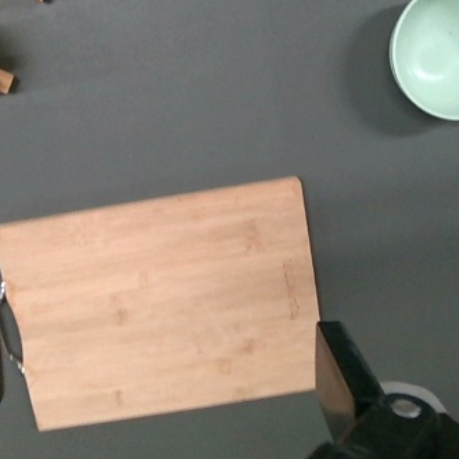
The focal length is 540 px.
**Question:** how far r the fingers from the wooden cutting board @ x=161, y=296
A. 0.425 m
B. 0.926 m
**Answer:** A

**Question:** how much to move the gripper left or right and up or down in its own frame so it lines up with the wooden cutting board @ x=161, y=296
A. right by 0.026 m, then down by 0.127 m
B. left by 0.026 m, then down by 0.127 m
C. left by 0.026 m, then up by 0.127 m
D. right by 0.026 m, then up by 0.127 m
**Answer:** B

